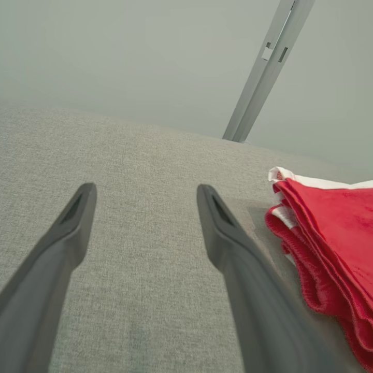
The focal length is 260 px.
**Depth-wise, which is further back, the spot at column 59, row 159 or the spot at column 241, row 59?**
the spot at column 241, row 59

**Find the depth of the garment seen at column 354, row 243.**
24.7 cm

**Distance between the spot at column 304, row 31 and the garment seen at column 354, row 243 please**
57.5 cm

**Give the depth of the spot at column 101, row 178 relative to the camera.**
24.8 cm

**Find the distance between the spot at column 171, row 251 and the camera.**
20.8 cm

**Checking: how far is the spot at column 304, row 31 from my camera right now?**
62.6 cm

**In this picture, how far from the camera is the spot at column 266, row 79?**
68.5 cm

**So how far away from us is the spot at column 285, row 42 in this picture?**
63.6 cm

